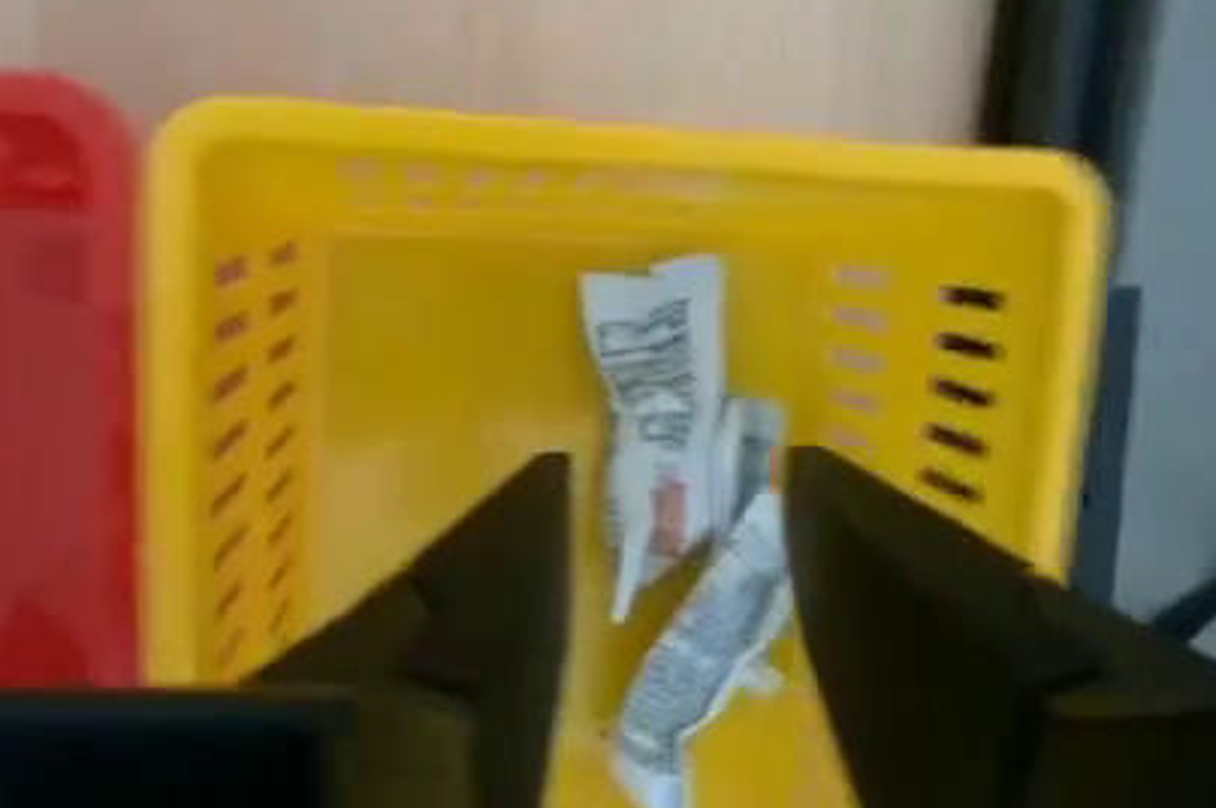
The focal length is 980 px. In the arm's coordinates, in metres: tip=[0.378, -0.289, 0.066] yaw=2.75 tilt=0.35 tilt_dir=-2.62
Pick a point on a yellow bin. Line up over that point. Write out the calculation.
Yellow bin: pixel (366, 315)
Where the gripper would land: (567, 398)
Offset right in the image ≈ -0.033 m
Offset up in the image ≈ 0.014 m
Image right, in the arm's axes = (cos(yaw), sin(yaw)) = (cos(2.75), sin(2.75)) = (-0.924, 0.382)
Image up, in the arm's axes = (-sin(yaw), cos(yaw)) = (-0.382, -0.924)
Move = offset right * image right + offset up * image up = -0.033 * (-0.924, 0.382) + 0.014 * (-0.382, -0.924) = (0.025, -0.026) m
Goal = tip + move = (0.378, -0.289) + (0.025, -0.026) = (0.403, -0.315) m
Distance to move = sqrt(0.025^2 + (-0.026)^2) = 0.036 m
Lined up before moving (within 0.02 m)? 0.036 >= 0.02, so no
